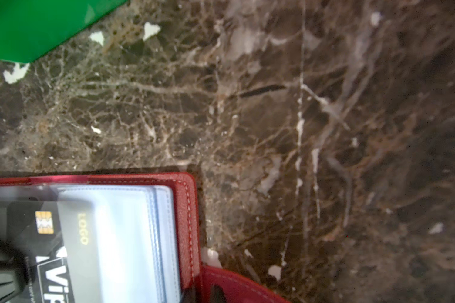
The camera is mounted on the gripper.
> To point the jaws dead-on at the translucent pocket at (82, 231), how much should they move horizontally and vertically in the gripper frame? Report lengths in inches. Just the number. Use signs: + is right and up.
[-2.2, 0.9]
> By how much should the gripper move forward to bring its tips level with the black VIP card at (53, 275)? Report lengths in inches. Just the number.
0.6
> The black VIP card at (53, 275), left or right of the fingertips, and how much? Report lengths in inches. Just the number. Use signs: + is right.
-3.0
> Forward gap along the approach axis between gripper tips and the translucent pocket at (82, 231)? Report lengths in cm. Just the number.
1.6
